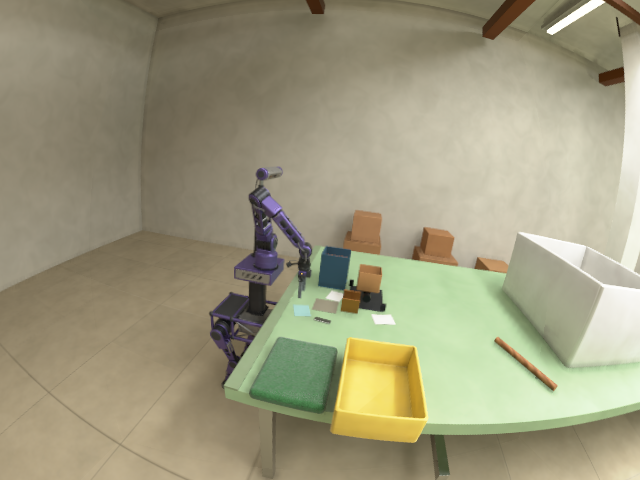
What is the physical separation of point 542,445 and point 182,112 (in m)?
6.18

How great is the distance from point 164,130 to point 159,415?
4612mm

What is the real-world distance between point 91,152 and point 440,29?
5631mm

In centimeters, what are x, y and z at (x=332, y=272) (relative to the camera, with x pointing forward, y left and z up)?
(187.5, -8.0, -20.9)

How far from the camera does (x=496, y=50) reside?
3224 millimetres

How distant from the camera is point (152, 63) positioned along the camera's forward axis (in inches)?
163.06

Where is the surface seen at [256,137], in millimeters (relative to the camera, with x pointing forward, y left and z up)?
(4240, 972, 1570)

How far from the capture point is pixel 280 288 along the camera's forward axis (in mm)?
3549

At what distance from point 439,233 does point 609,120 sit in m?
4.04

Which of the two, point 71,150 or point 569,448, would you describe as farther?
point 71,150

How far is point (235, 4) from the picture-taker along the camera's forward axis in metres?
3.65

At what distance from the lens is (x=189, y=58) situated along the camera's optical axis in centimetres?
403.1

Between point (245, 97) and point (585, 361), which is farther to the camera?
point (245, 97)

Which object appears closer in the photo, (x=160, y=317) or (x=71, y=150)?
(x=160, y=317)

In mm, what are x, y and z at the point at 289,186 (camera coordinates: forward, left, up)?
(4363, 460, 807)

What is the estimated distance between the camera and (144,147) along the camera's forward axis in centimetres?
460.8

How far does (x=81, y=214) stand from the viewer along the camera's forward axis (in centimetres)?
349.6

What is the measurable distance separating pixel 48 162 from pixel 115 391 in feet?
10.86

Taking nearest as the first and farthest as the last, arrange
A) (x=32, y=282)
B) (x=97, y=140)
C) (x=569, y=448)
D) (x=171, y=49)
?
1. (x=569, y=448)
2. (x=32, y=282)
3. (x=97, y=140)
4. (x=171, y=49)

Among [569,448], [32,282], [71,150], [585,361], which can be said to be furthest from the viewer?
[71,150]

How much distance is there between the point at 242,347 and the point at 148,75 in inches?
199.74

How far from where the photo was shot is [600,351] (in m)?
1.03

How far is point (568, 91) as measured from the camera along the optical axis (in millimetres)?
3109
